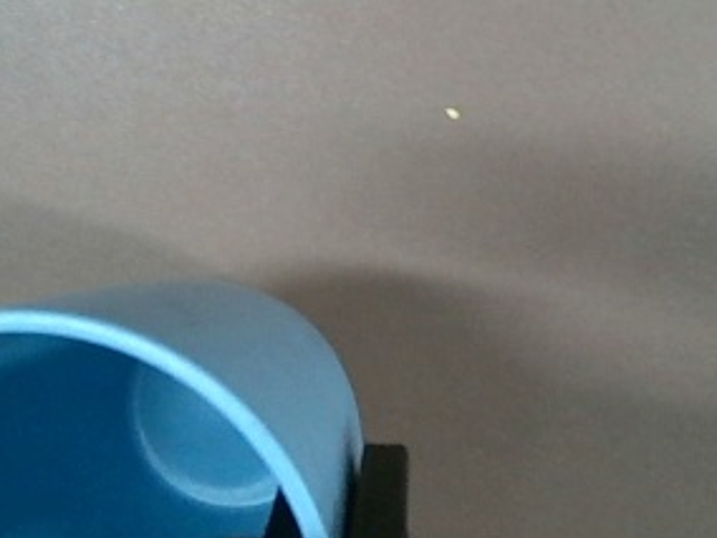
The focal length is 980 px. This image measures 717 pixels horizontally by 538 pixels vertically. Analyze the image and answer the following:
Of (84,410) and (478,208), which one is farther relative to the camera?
(478,208)

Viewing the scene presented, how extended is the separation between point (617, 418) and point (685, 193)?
0.197 ft

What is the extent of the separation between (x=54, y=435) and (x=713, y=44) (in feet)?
0.577

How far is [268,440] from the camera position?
0.417 ft

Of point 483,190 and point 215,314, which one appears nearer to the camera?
point 215,314

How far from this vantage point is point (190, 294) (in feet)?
0.675

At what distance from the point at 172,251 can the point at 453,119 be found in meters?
0.078

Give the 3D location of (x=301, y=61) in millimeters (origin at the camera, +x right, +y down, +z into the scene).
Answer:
(-14, -52, 241)

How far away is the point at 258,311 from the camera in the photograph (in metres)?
0.209

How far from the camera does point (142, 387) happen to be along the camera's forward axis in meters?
0.230

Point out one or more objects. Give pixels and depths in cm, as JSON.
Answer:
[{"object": "light-blue cup", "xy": [51, 516], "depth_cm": 20.0}]

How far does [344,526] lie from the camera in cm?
14.3

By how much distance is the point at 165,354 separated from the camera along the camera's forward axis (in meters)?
0.132

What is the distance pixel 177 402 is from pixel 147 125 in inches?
2.72

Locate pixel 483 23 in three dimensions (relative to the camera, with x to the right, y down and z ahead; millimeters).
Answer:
(31, -61, 236)

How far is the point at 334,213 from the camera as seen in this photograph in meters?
0.247

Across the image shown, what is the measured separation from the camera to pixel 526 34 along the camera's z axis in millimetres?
236

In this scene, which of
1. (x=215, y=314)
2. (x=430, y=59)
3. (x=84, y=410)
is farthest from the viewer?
(x=430, y=59)
